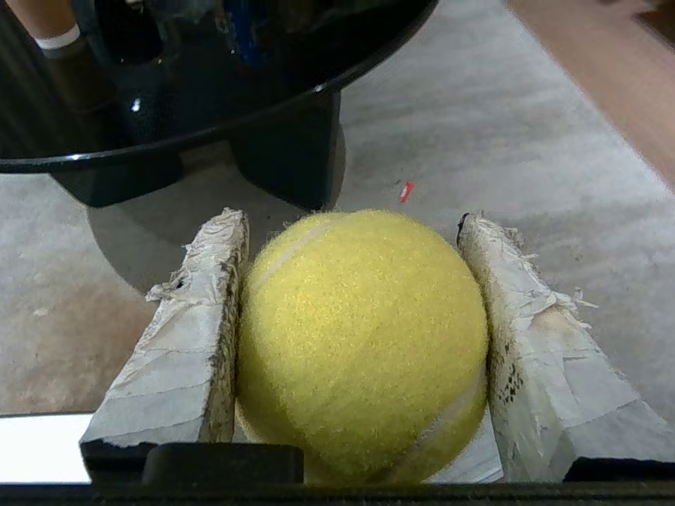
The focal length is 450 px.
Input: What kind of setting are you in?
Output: Indoors, above a greyish floor
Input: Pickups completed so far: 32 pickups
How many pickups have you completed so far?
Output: 32 pickups
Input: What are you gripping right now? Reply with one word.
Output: Ball
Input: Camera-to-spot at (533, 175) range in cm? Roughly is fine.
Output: about 99 cm
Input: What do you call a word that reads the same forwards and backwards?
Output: A palindrome
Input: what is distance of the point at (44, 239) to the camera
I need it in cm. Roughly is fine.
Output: about 95 cm
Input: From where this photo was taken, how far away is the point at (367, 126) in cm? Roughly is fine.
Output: about 111 cm
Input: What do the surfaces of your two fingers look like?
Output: They are wrapped in pale, tattered material that is peeling and has dark smudges.
